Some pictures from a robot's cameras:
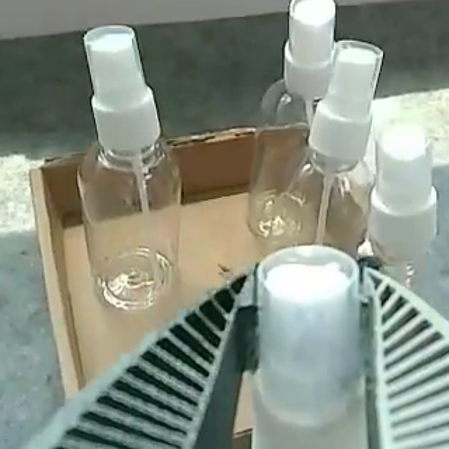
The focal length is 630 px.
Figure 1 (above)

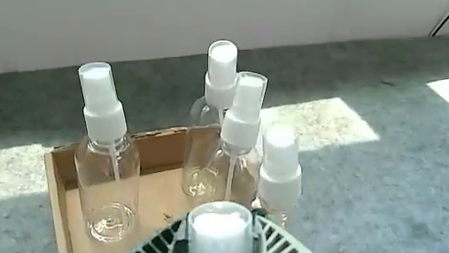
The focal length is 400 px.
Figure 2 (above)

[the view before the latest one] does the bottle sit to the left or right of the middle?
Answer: left
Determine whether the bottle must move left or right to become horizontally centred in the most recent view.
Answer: right
